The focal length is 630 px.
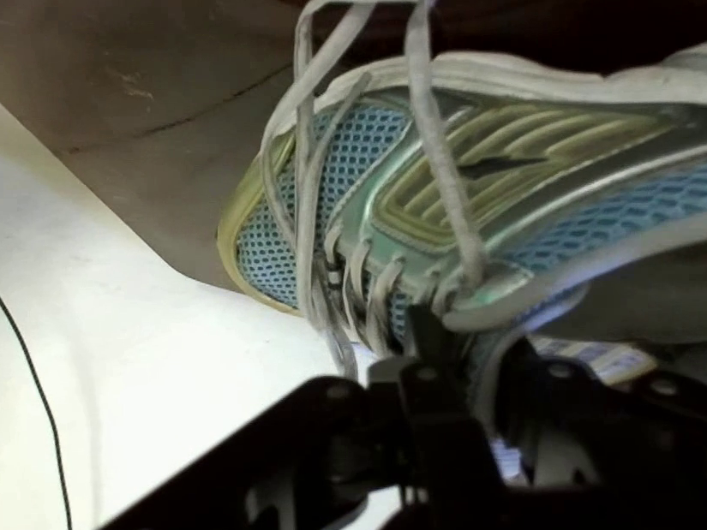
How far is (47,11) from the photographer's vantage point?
0.28m

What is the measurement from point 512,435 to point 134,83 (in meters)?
0.27

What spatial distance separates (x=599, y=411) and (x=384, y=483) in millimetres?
44

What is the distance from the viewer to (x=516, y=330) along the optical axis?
0.462ft

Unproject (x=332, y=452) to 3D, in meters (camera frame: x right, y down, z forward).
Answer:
(-0.004, 0.034, 0.113)

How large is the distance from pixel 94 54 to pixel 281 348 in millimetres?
439

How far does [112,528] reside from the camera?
86mm

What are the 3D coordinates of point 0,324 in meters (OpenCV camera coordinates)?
(-0.422, 0.071, 0.750)

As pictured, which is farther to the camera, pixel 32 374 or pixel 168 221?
pixel 32 374

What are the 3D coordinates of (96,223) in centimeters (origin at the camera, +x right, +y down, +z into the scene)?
(-31.5, -5.0, 76.8)

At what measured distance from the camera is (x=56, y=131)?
413mm

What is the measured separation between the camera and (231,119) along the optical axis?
32.3 centimetres

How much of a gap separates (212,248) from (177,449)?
0.25m

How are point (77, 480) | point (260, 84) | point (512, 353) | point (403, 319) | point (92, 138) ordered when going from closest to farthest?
point (512, 353), point (403, 319), point (260, 84), point (92, 138), point (77, 480)

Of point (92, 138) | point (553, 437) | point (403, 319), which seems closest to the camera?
point (553, 437)

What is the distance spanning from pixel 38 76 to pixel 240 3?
0.555 feet

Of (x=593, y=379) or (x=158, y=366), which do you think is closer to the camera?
(x=593, y=379)

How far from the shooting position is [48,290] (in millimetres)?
753

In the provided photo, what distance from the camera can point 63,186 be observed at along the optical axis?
789 millimetres

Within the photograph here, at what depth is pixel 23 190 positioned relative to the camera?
0.80 meters

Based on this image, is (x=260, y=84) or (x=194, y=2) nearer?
(x=194, y=2)

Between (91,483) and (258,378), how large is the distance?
0.689 feet

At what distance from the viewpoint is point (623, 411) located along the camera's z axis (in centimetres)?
11.0
